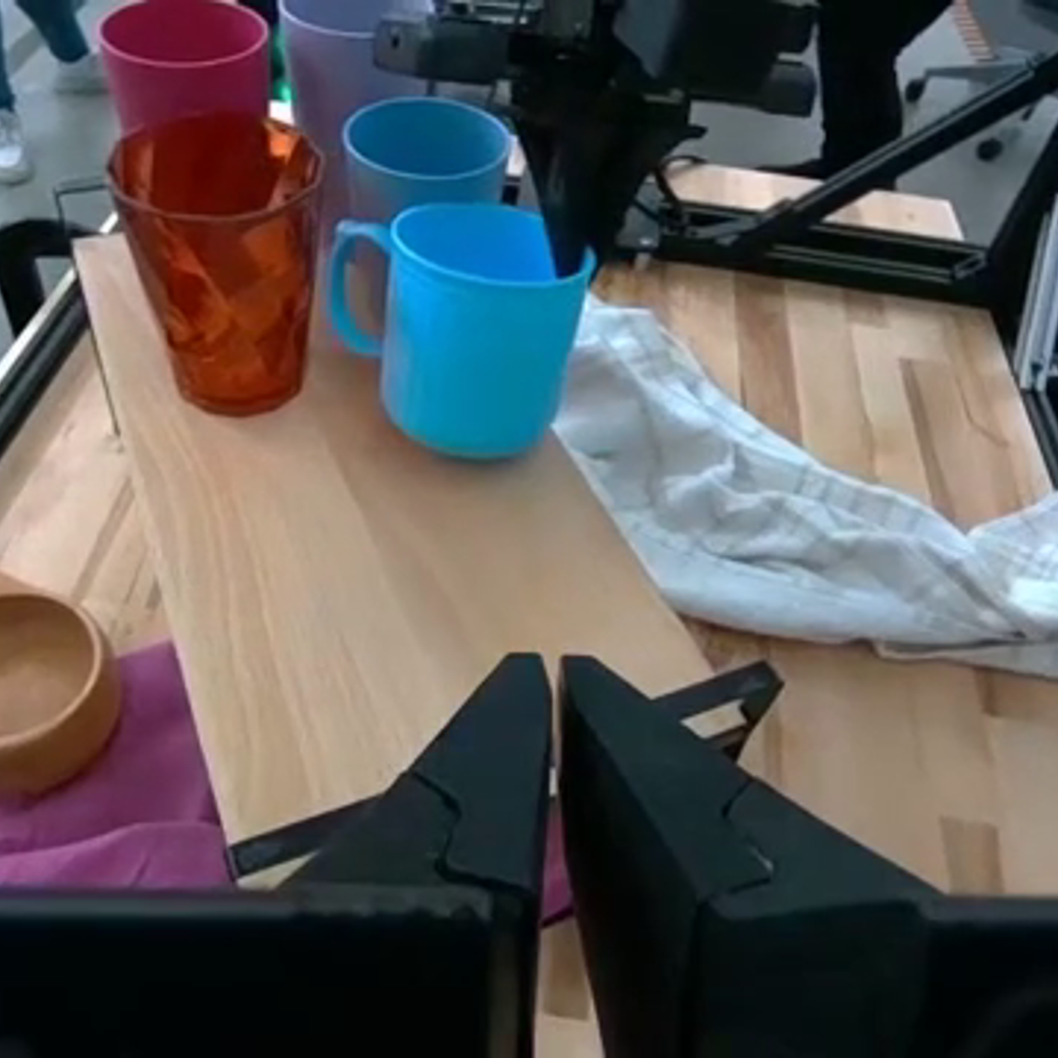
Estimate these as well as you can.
Given the orange-red tumbler located at (216,263) and the lavender tumbler located at (342,45), the farther one from the lens is the lavender tumbler.
The overall length of the orange-red tumbler located at (216,263) works out to 13.2 centimetres.
Measured across, the orange-red tumbler located at (216,263) comes to 7.4 centimetres.
The range from the camera to the tan handled cup is 48.5 centimetres.
